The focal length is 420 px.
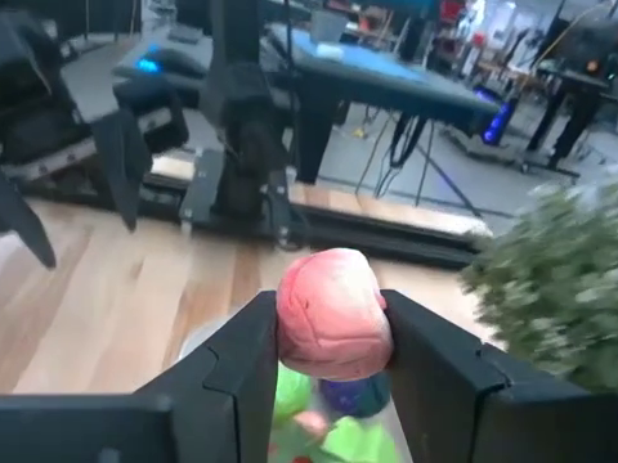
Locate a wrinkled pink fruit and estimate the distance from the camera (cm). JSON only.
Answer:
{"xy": [334, 313], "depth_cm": 9.3}

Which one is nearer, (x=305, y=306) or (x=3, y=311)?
(x=305, y=306)

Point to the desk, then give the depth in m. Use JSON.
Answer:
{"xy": [68, 309], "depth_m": 0.325}

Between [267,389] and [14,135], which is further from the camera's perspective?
[14,135]

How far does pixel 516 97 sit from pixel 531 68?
0.866 ft

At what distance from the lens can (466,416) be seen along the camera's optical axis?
63 millimetres

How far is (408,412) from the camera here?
0.281 ft

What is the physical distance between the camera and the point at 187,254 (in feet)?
1.40

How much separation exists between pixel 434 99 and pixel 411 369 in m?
0.87

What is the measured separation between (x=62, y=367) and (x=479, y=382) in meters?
0.30

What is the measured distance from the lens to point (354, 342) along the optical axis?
0.09 m

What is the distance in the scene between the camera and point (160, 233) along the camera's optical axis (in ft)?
1.46

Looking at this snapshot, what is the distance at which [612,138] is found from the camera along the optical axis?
4.56 meters

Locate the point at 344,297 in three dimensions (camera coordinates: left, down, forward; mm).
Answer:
(-8, 15, 96)

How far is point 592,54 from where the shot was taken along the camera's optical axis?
370.8 cm

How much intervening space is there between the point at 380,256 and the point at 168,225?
0.25 m

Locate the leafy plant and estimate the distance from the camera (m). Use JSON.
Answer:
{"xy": [596, 283], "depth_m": 0.215}

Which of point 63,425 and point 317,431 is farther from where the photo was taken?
point 317,431

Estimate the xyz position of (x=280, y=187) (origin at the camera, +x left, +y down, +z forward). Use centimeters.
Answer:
(3.7, -5.6, 52.8)

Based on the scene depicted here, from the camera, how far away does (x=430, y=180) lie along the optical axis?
10.480 feet
